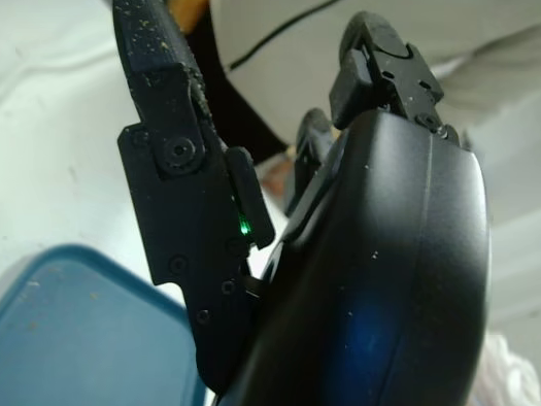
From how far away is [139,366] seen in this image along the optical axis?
237mm

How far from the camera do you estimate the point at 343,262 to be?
62mm

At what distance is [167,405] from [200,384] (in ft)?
0.108

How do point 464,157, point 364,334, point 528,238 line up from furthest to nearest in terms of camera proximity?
point 528,238 → point 464,157 → point 364,334

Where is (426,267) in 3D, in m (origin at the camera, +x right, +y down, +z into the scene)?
(0.032, 0.013, 0.064)

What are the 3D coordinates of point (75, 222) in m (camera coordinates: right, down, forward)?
(-0.154, 0.015, 0.245)

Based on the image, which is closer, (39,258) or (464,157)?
(464,157)

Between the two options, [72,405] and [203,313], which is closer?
[203,313]

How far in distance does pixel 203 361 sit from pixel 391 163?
0.206ft

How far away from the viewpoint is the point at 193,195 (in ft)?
0.241

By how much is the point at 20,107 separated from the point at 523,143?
3560mm

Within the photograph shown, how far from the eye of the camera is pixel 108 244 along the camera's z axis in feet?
0.861

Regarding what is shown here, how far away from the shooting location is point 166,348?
0.262 m

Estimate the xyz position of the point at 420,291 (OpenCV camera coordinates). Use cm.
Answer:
(3.0, 1.7, 6.2)

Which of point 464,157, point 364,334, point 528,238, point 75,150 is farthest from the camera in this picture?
point 528,238

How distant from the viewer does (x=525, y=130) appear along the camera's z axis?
271.2 centimetres

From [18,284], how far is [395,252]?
0.742 ft

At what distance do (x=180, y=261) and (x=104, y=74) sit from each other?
35.4 cm

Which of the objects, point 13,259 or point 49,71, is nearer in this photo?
point 13,259

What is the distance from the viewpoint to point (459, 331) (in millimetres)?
62

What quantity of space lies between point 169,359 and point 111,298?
0.070 meters

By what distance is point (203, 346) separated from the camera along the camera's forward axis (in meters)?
0.073

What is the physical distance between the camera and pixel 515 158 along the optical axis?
2.814 meters
